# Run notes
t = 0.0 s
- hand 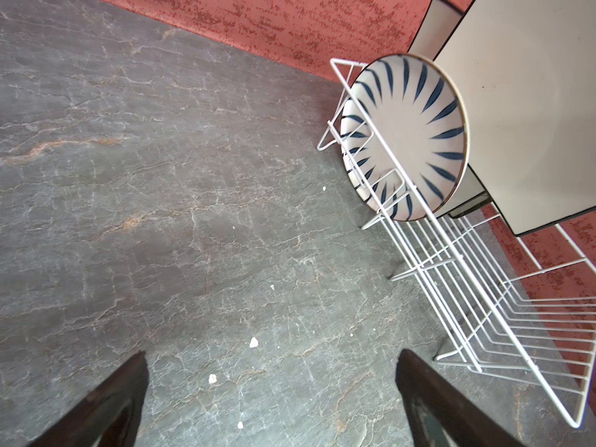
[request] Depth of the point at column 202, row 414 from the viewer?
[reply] The camera is 20.7 centimeters from the point at column 202, row 414.
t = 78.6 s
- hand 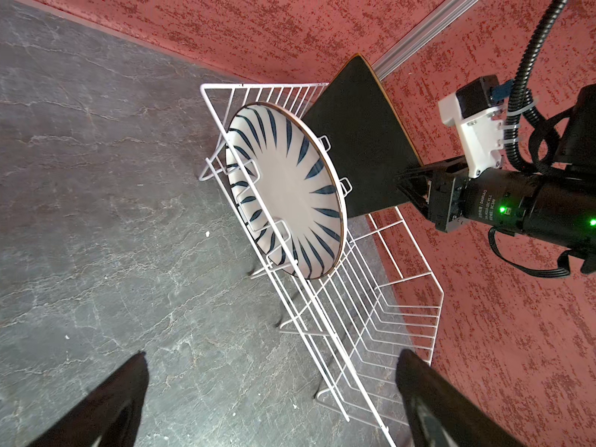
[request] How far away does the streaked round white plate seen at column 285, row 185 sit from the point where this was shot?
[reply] Approximately 28.3 centimeters.
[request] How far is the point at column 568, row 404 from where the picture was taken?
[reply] Looks like 53.1 centimeters.
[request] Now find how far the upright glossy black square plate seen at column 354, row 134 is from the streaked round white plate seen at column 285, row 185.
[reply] Somewhere around 17.4 centimeters.
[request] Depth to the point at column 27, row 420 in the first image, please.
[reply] 15.5 centimeters or so.
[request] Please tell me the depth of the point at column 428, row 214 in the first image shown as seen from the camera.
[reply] Approximately 30.2 centimeters.
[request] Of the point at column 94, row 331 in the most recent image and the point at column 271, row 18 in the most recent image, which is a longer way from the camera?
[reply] The point at column 271, row 18 in the most recent image sits farther back.
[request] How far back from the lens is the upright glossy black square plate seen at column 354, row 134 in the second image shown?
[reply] That's 39.7 centimeters.
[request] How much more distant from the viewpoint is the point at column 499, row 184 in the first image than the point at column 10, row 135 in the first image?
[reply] I'd say 13.5 centimeters.
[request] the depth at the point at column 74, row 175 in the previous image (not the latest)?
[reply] 23.2 centimeters.
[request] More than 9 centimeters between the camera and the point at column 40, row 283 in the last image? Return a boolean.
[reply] True
